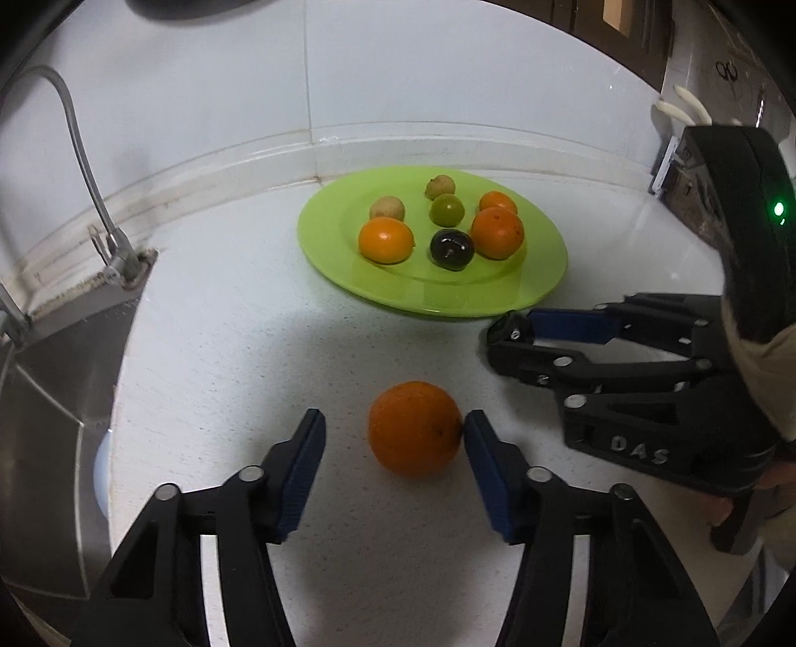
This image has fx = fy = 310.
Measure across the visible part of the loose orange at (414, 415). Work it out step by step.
True size ≈ 3.9 cm
Edges: (414, 380), (414, 478)
Apparent size = 478 - 380 = 98 px
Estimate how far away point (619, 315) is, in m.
0.128
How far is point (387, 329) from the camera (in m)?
0.180
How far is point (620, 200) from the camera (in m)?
0.375
